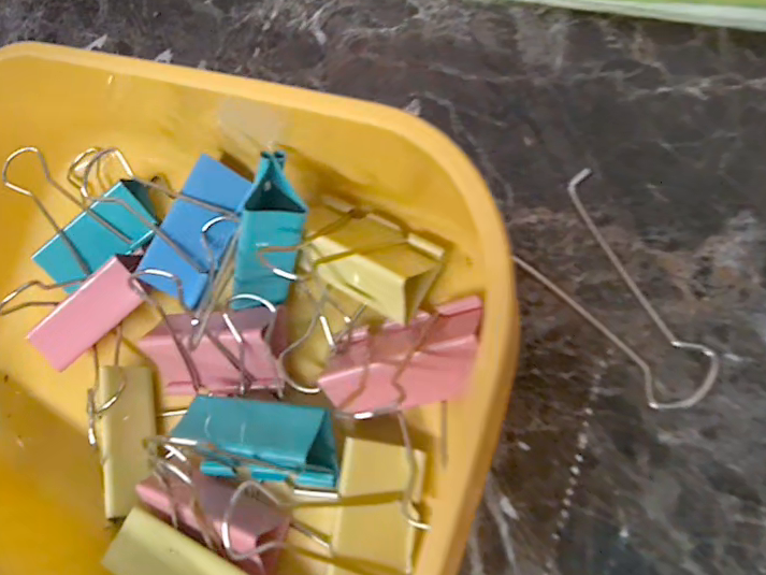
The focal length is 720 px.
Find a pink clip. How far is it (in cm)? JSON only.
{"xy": [107, 296], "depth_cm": 27.8}
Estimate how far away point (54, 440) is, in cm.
29.2
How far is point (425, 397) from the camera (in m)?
0.216
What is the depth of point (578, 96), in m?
0.235
